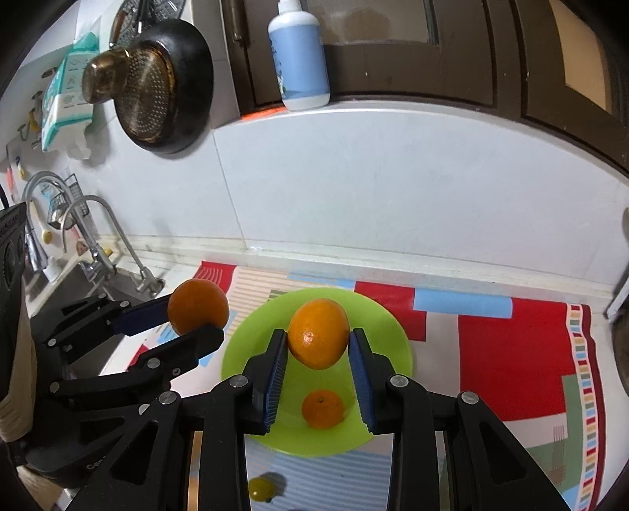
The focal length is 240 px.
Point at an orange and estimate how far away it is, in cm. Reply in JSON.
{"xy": [319, 325], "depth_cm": 11.0}
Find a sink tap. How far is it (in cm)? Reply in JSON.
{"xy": [149, 282], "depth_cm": 41.1}
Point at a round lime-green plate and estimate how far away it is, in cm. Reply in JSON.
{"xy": [291, 435], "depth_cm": 19.7}
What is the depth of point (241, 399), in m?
0.071
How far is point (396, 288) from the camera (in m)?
0.325
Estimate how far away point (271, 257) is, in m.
0.374
